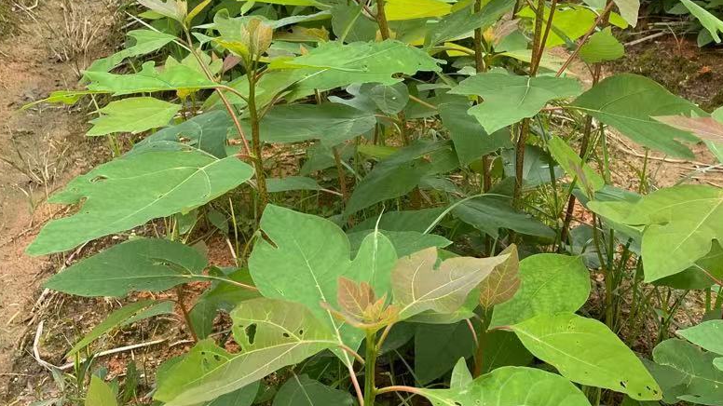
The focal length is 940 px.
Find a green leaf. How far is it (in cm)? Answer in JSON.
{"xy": [137, 194], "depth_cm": 92.6}
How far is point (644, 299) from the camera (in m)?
1.154
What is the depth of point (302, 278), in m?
0.895
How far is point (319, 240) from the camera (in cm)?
91.3
